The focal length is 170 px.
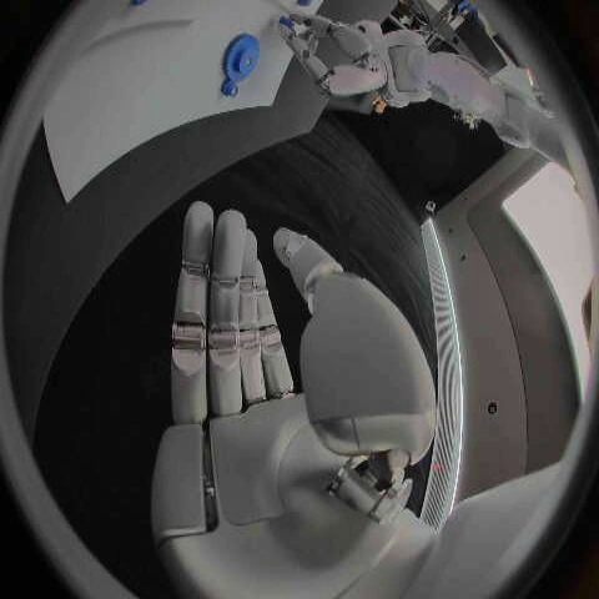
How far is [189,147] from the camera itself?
18.5cm

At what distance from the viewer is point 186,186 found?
23.7 cm
